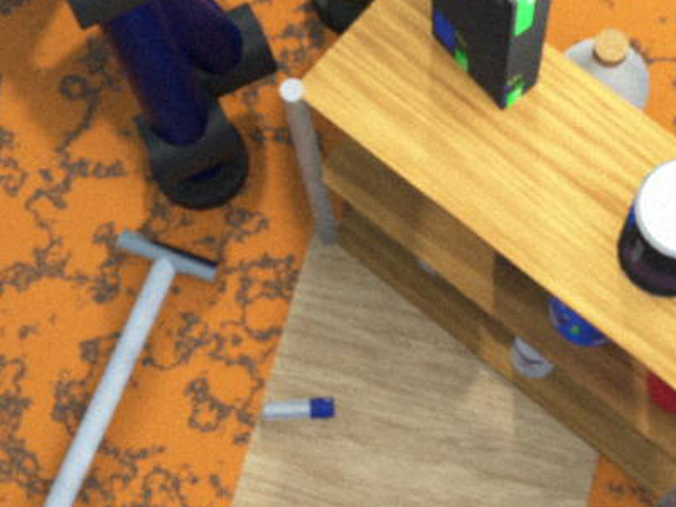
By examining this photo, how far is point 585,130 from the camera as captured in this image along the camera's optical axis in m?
1.070

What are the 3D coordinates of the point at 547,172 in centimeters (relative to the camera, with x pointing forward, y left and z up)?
(106.2, -16.2, 6.3)

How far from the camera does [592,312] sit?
1.027 m

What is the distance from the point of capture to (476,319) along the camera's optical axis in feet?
4.667

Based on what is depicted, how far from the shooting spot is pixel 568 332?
1.187 m

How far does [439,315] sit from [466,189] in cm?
38.2

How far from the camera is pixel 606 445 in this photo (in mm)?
1375

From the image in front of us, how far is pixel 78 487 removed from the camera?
1.394 metres

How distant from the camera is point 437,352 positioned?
55.97 inches

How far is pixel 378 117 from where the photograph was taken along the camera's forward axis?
1.085 m

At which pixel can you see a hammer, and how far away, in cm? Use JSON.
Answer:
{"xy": [123, 357], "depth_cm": 141.8}

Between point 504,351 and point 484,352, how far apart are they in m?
0.021

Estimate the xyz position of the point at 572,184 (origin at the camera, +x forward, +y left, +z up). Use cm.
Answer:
(105.8, -18.1, 5.3)
